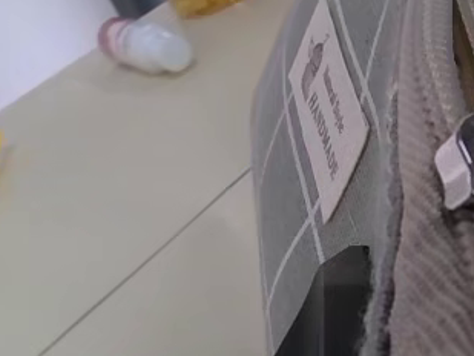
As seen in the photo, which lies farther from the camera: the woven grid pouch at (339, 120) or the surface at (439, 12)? The woven grid pouch at (339, 120) is further.
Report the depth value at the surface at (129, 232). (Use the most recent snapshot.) The camera is 31.3 cm from the surface at (129, 232).
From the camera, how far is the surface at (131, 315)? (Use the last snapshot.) The depth is 25.5 cm.
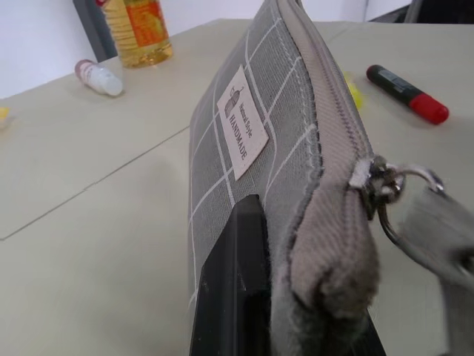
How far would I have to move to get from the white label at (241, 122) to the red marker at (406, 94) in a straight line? I get 21.5 cm.
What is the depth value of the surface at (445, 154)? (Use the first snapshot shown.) I'd estimate 6.6 cm.
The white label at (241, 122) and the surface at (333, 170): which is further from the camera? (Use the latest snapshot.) I'd go with the white label at (241, 122).
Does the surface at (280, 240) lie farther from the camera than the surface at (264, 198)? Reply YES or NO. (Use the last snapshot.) NO
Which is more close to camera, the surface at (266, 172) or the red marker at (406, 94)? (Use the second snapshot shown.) That would be the surface at (266, 172).
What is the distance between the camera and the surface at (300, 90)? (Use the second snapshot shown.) 9.7 cm.
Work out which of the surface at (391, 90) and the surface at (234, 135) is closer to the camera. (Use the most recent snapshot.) The surface at (234, 135) is the nearer one.
